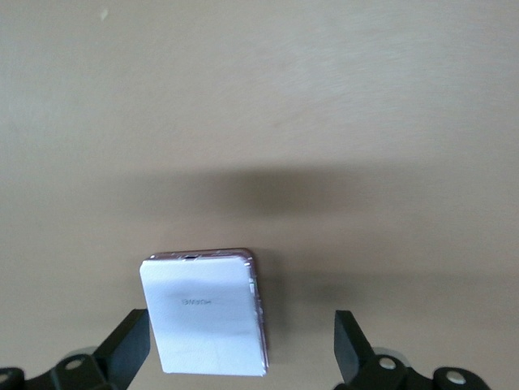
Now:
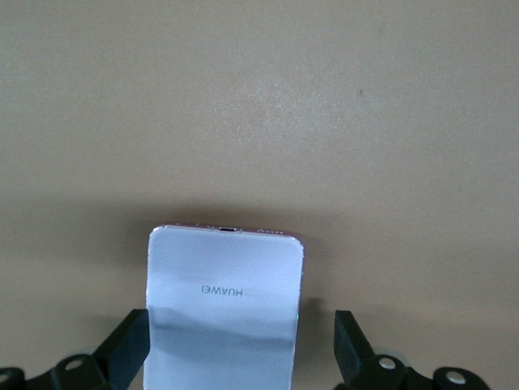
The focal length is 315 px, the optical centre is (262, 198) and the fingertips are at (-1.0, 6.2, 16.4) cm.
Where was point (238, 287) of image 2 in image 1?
[206, 298]
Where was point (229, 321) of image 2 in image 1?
[206, 322]
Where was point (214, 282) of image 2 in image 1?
[189, 296]
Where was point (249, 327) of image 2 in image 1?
[221, 325]
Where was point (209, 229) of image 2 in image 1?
[177, 259]
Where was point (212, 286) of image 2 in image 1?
[188, 299]
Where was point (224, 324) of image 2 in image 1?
[203, 324]
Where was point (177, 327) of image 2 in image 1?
[172, 328]
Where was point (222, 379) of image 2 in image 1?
[212, 362]
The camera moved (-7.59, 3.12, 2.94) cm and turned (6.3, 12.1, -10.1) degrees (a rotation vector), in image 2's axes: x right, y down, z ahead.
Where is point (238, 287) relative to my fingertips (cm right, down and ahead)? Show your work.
Match in image 1: (206, 298)
Lens distortion: small
Without the rotation = (206, 298) rotated by (-6.3, -12.1, 10.1) degrees = (107, 327)
Parallax in x = 107 - 238 = -131 px
Pixels from centre = 107 - 262 = -155 px
Depth = (focal length * move right - pixels from centre * move ahead) / parallax = (315 * (-7.59) - (-155) * 2.94) / (-131) = (-2390.85 - (-455.7)) / (-131) = -1935.15 / (-131) = 14.8 cm
Right of the camera = (x - centre x) * depth / focal length = (238 - 262) * 14.8 / 315 = -1.1 cm
Down from the camera = (y - centre y) * depth / focal length = (287 - 198) * 14.8 / 315 = 4.2 cm
From the fingertips = (right, down, depth) - fingertips = (-1.1, 4.2, 14.8) - (-1.0, 6.2, 16.4) = (-0.1, -2.0, -1.6) cm
If I closed now, would that point be between the fingertips? no
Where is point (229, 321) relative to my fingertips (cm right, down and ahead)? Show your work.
Match in image 1: (206, 322)
Lens distortion: small
Without the rotation = (206, 322) rotated by (-6.3, -12.1, 10.1) degrees = (101, 355)
Parallax in x = 101 - 229 = -128 px
Pixels from centre = 101 - 262 = -161 px
Depth = (focal length * move right - pixels from centre * move ahead) / parallax = (315 * (-7.59) - (-161) * 2.94) / (-128) = (-2390.85 - (-473.34)) / (-128) = -1917.51 / (-128) = 15.0 cm
Right of the camera = (x - centre x) * depth / focal length = (229 - 262) * 15.0 / 315 = -1.6 cm
Down from the camera = (y - centre y) * depth / focal length = (321 - 198) * 15.0 / 315 = 5.9 cm
From the fingertips = (right, down, depth) - fingertips = (-1.6, 5.9, 15.0) - (-1.0, 6.2, 16.4) = (-0.6, -0.3, -1.4) cm
If I closed now, would that point be between the fingertips? yes
